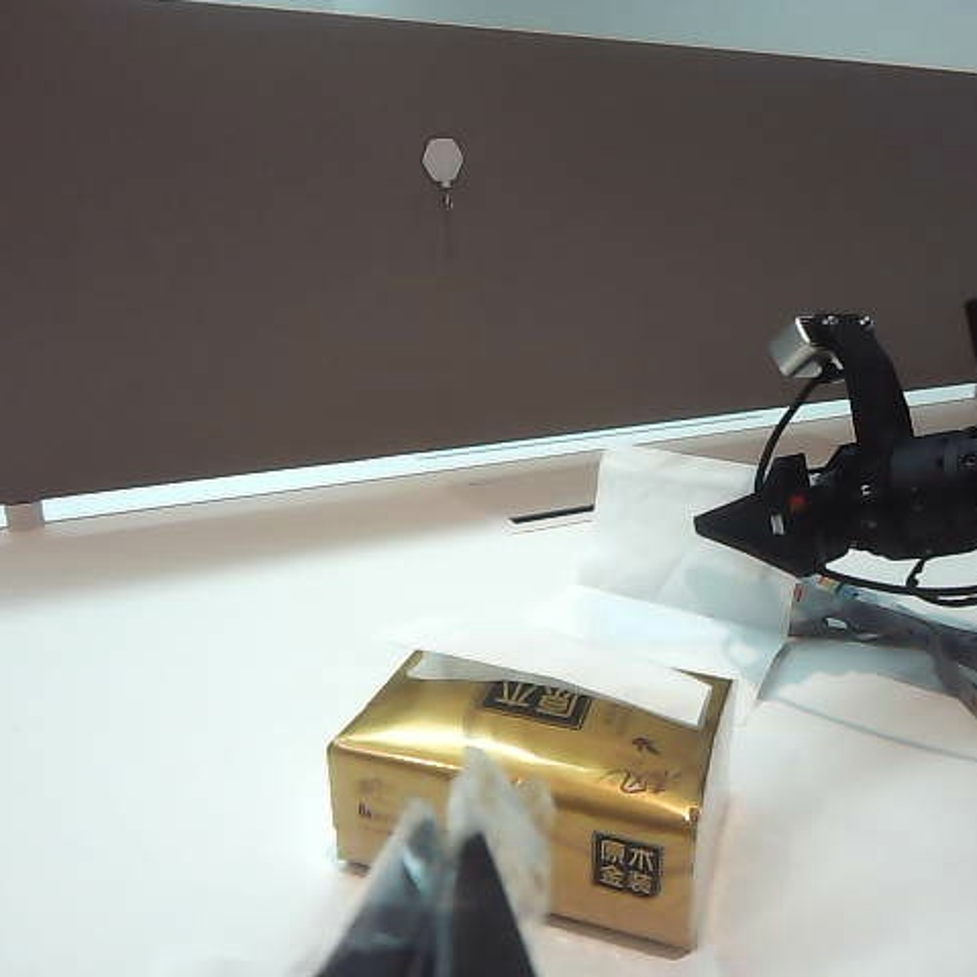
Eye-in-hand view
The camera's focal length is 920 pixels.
**Question:** Which direction and how far sideways to align the fingertips with the box near x=527, y=792 in centimetres?
**Answer:** 0.5 right

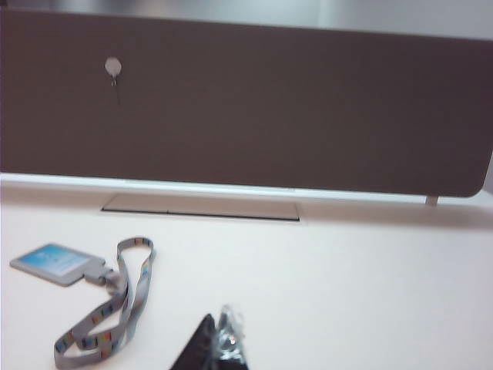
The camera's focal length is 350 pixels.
**Question:** Which direction and how far sideways to align the fingertips with the lanyard near x=108, y=316 in centimetres?
**Answer:** 14.9 left

